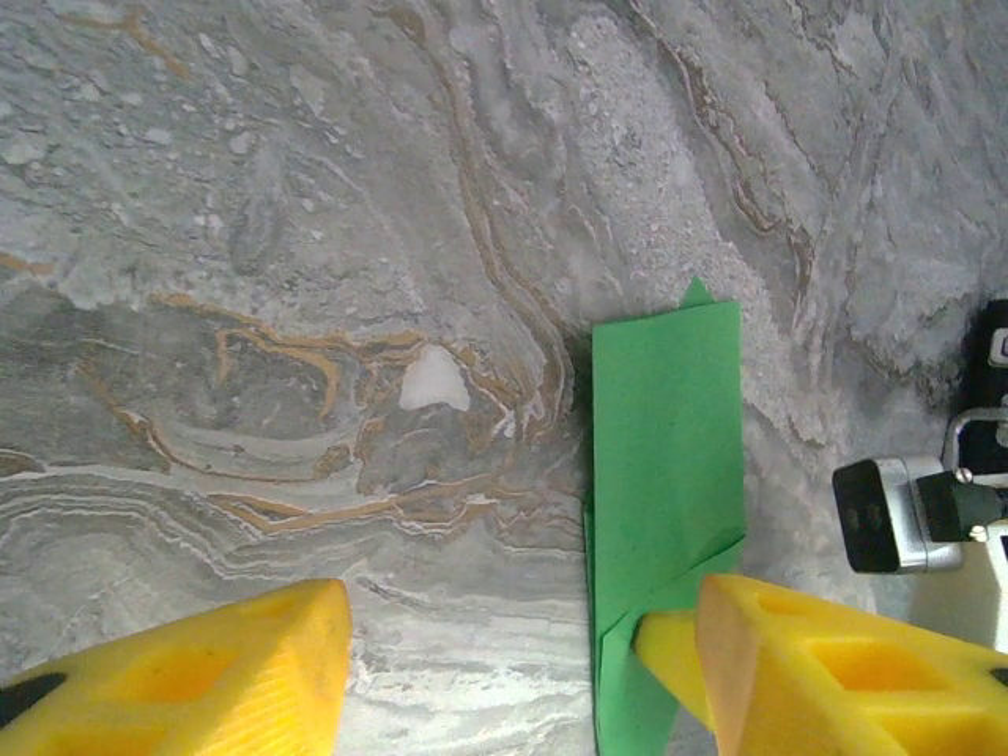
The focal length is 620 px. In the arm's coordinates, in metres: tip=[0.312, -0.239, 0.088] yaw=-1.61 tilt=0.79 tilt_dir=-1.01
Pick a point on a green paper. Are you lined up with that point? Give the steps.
Green paper: at (663, 507)
Where the gripper would land if lowered straight down: (329, 517)
Error right in the picture ≈ 0.126 m
Error up in the picture ≈ -0.017 m
Picture right, in the arm's axes = (cos(yaw), sin(yaw)) = (cos(-1.61), sin(-1.61)) = (-0.039, -0.999)
Picture up, in the arm's axes = (-sin(yaw), cos(yaw)) = (0.999, -0.039)
Move = error right × picture right + error up × picture up = 0.126 × (-0.039, -0.999) + (-0.017) × (0.999, -0.039) = (-0.022, -0.125) m
Target = tip + move = (0.312, -0.239) + (-0.022, -0.125) = (0.290, -0.364) m
Distance to move = √((-0.022)² + (-0.125)²) = 0.127 m
Lined up (within 0.02 m)? 0.127 ≥ 0.02, so no
